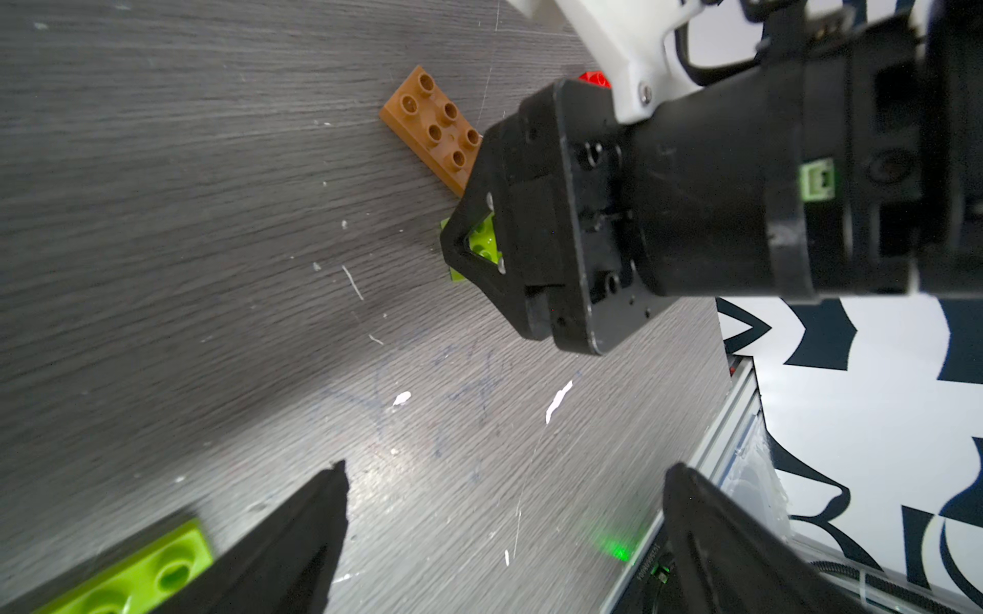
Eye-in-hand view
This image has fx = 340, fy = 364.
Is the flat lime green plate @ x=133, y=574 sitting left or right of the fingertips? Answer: left
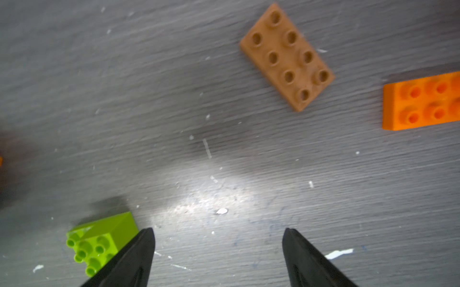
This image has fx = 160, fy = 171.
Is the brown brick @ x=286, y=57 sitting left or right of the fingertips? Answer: right
